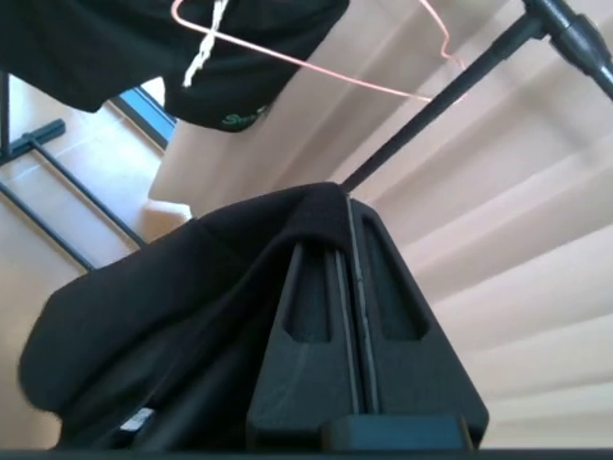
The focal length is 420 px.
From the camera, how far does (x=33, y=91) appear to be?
1.333m

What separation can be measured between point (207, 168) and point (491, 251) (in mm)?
796

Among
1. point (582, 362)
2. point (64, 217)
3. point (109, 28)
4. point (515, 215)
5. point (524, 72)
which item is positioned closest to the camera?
point (109, 28)

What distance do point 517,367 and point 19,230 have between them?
138.2 cm

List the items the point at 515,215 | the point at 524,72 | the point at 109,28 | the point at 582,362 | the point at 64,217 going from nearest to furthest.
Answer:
the point at 109,28, the point at 524,72, the point at 515,215, the point at 582,362, the point at 64,217

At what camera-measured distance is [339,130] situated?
914mm

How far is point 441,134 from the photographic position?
809 mm

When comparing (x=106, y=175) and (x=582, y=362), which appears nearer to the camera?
(x=582, y=362)

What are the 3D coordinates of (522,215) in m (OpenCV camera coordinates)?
(0.418, -0.029, 0.790)

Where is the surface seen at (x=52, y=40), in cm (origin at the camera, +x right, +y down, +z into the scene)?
(-36.1, -27.0, 58.2)

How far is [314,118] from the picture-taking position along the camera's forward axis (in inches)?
37.52

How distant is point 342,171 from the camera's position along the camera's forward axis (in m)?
0.899

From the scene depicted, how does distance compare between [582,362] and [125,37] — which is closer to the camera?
[125,37]

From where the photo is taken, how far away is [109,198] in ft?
4.283

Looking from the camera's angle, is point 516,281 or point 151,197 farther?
point 151,197

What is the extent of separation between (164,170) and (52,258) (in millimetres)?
392

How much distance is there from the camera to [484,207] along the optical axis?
0.812 meters

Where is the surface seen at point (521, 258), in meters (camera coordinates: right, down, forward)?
(0.440, 0.058, 0.838)

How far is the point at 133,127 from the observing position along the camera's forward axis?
4.800ft

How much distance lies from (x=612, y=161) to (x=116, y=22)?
0.778m

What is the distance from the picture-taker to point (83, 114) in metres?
1.385

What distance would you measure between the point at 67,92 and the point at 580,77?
813mm

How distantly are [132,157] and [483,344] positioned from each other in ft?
4.060
